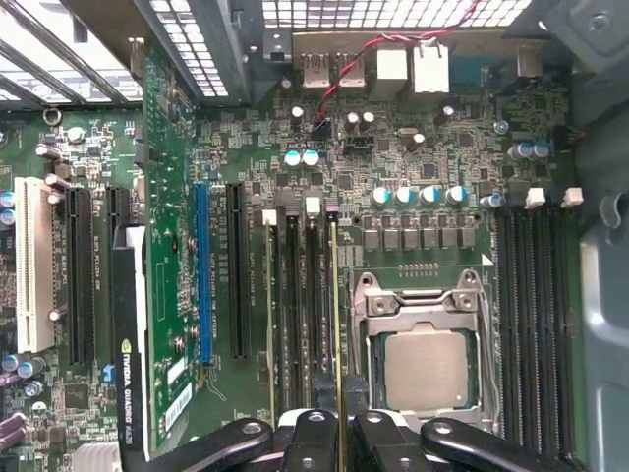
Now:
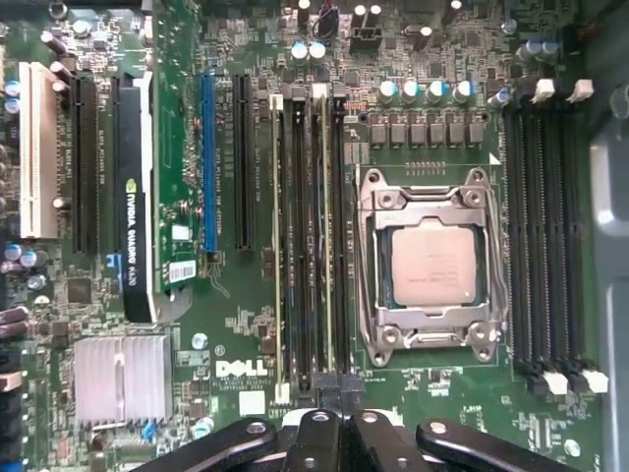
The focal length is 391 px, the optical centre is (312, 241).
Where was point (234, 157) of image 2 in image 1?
[228, 265]
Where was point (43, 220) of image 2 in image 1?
[40, 334]
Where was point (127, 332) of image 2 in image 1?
hidden
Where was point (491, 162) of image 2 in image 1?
[484, 263]
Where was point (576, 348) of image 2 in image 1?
[566, 448]
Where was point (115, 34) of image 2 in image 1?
[109, 139]
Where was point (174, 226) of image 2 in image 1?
[169, 371]
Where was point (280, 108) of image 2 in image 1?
[274, 223]
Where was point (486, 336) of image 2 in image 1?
hidden
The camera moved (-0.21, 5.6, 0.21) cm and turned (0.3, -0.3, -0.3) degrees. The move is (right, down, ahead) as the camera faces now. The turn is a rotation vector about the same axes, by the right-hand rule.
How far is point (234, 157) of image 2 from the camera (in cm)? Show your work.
In image 1: (228, 265)
Lens distortion: small
Without the rotation = (228, 265) rotated by (-0.3, 0.3, 0.3) degrees = (230, 267)
Disparity in y = 267 - 157 = 110 px
Pixels from centre = 267 - 241 = 26 px
Depth = (focal length * move down - pixels from centre * move ahead) / disparity = (391 * 5.6 - 26 * 0.21) / 110 = (2189.6 - 5.46) / 110 = 2184.14 / 110 = 19.9 cm
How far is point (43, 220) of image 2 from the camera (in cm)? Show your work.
In image 1: (40, 334)
Lens distortion: small
Without the rotation = (40, 334) rotated by (-0.3, 0.3, 0.3) degrees = (42, 334)
Disparity in y = 334 - 220 = 114 px
Pixels from centre = 334 - 241 = 93 px
Depth = (focal length * move down - pixels from centre * move ahead) / disparity = (391 * 5.6 - 93 * 0.21) / 114 = (2189.6 - 19.53) / 114 = 2170.07 / 114 = 19.0 cm
